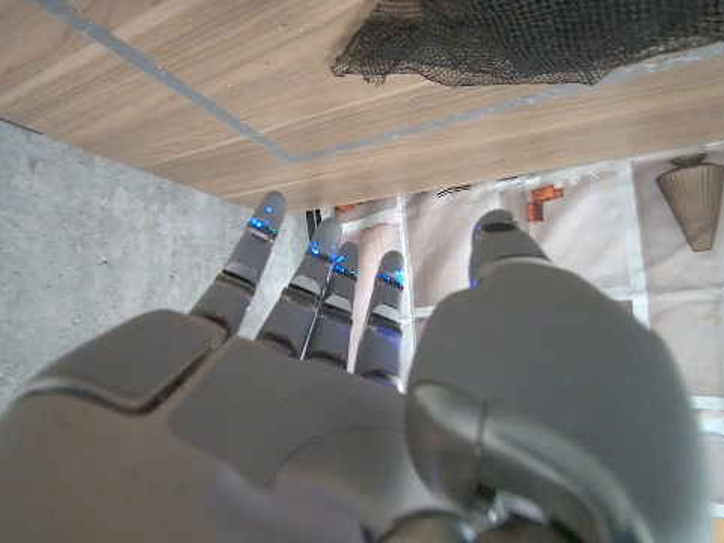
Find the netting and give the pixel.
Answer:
(534, 36)

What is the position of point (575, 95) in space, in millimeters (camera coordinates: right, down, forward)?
(233, -178, 391)

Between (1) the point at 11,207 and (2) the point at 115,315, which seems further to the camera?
(2) the point at 115,315

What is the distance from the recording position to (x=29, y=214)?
389 millimetres

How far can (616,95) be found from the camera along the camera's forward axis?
15.56 inches

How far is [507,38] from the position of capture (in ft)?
0.941

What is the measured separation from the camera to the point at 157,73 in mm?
310

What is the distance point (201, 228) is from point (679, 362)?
813mm

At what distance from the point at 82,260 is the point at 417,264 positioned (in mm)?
557

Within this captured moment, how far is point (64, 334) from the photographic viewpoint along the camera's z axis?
0.413 meters

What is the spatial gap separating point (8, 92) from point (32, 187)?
0.111m

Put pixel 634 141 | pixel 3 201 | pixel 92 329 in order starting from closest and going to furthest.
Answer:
pixel 3 201
pixel 92 329
pixel 634 141

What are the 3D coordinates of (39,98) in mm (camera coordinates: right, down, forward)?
(-338, -167, 337)

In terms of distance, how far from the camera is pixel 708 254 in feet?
1.704

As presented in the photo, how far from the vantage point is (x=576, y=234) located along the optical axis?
58.6cm

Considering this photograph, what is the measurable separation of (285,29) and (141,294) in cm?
43.1

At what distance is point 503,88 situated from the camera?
0.367 metres

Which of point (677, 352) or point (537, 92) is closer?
point (537, 92)
